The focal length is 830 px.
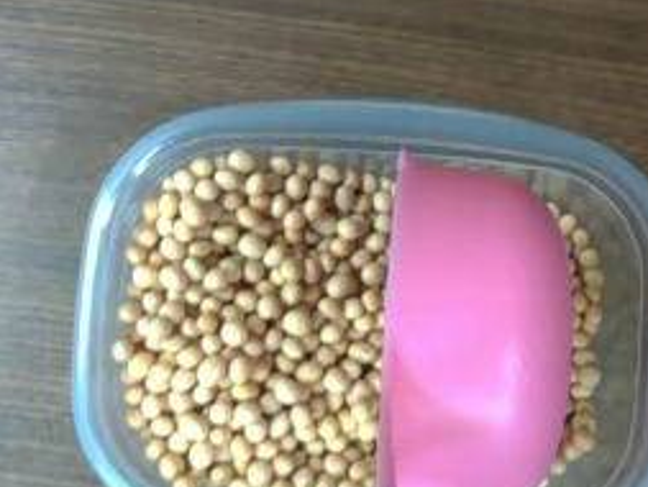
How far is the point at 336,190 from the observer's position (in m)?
0.244

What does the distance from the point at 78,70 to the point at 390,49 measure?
112 mm

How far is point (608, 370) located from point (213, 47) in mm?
175

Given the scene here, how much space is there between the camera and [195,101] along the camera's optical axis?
0.301 metres

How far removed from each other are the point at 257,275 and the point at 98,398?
53 mm

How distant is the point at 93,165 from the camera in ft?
0.993

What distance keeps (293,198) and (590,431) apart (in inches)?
4.39

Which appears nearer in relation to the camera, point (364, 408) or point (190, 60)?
point (364, 408)

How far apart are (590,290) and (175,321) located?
123 millimetres

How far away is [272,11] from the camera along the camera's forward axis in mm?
301

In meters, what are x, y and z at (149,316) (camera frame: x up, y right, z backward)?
(-0.020, -0.046, -0.229)

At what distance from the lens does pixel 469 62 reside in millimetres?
293

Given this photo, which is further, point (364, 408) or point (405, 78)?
point (405, 78)

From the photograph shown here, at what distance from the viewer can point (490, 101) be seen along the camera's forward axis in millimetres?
292

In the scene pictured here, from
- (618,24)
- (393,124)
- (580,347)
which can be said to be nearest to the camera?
(393,124)

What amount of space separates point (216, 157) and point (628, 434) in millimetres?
135

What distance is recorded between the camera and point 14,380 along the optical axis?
299 millimetres

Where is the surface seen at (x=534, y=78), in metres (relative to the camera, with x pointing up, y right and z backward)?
(0.058, 0.075, -0.291)

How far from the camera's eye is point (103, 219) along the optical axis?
8.87 inches

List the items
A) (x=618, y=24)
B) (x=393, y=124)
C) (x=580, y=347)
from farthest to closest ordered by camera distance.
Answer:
(x=618, y=24), (x=580, y=347), (x=393, y=124)

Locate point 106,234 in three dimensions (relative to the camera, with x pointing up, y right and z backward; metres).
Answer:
(0.002, -0.057, -0.226)

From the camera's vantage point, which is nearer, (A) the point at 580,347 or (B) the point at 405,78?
(A) the point at 580,347

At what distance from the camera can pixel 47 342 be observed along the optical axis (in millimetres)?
299
